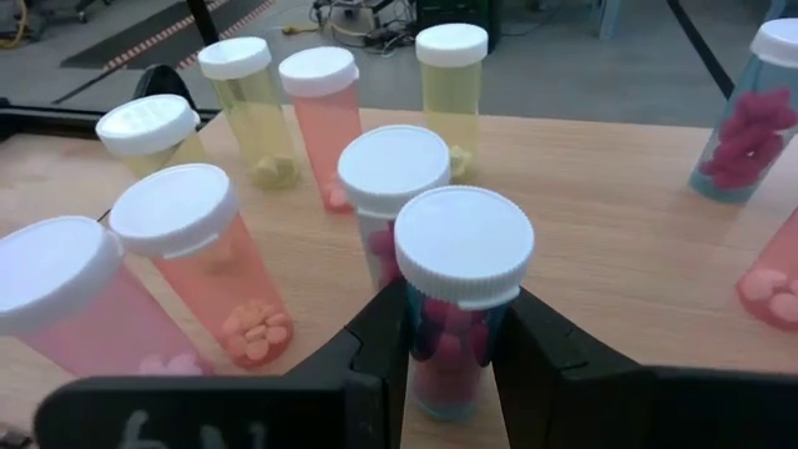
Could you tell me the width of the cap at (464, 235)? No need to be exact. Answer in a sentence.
It measures about 3 centimeters.
